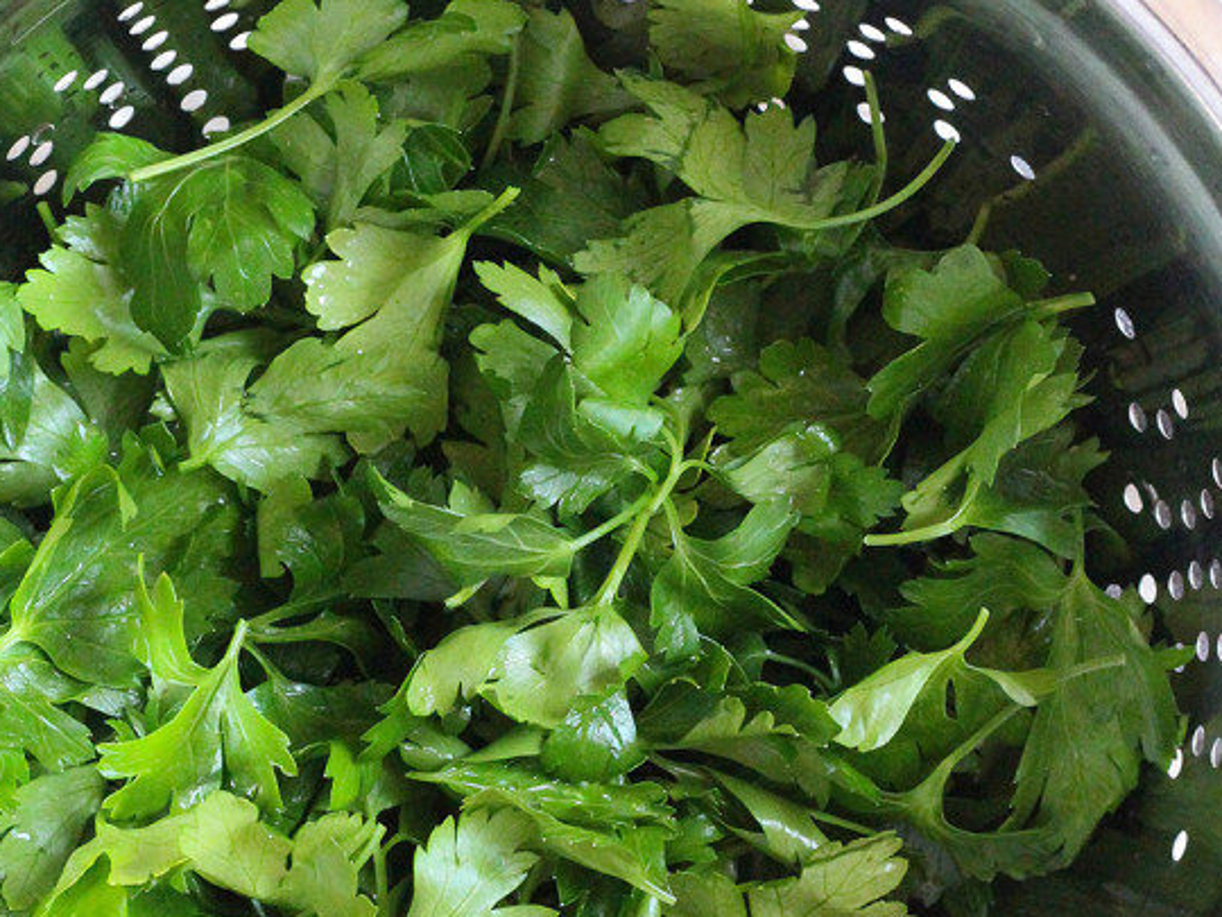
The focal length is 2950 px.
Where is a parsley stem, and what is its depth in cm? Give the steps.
Position in the image: (229, 139)
Edges: (130, 184), (329, 87)
Apparent span = √((329 - 130)² + (184 - 87)²) = 221 px
True span ≈ 3.3 cm
Depth = focal length × true span / apparent span = 2950 × 3.3 / 221 = 44.0 cm
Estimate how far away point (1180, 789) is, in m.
0.46
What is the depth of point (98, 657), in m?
0.45
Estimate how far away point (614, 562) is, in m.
0.45
